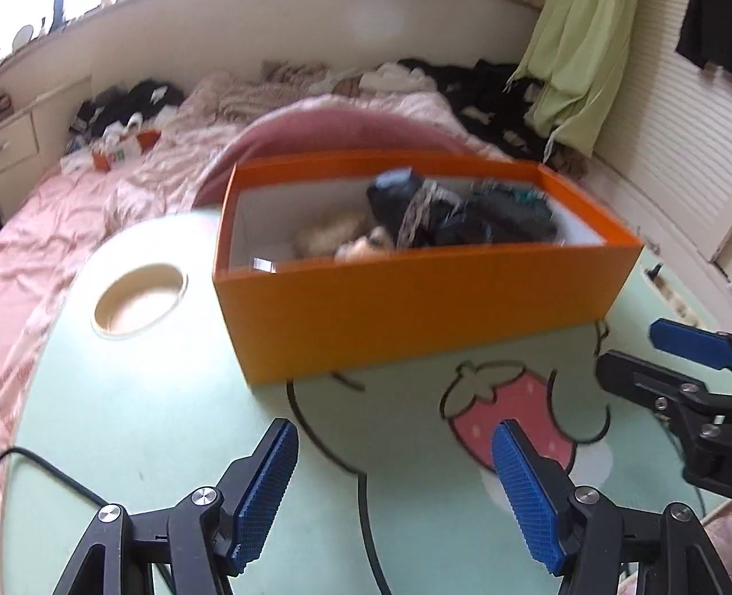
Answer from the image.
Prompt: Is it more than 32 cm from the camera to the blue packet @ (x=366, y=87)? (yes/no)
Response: not found

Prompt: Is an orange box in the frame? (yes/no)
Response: yes

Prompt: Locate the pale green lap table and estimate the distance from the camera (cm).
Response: (x=167, y=427), 14.1 cm

